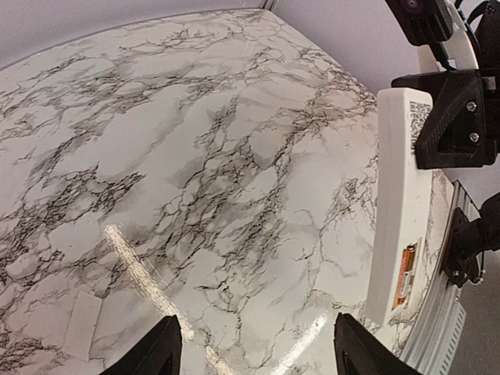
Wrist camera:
- Quick one: depth of the QR code? Measure in metres.
- 0.118 m.
- By how much, and which way, is the QR code off to the side of the gripper? Measure in metres.
- Right 0.087 m.
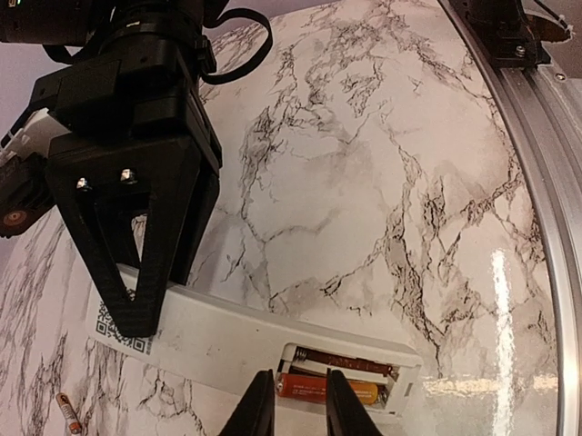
- Quick one: depth of the battery located at column 304, row 388? Measure in metres.
- 0.109 m.
- By how much, and which way, is the battery located at column 304, row 388 off to the side of the gripper? Measure in metres.
- Right 0.002 m.
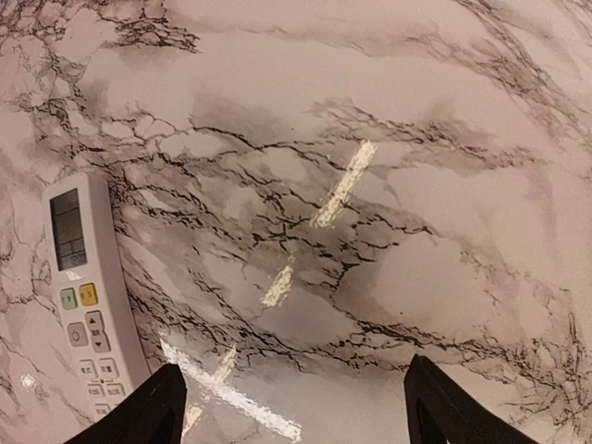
- Quick one: depth of the white remote control? Measure in metres.
- 0.127 m.
- By how much, and which way, is the white remote control off to the side of the gripper? Measure in metres.
- Left 0.096 m.
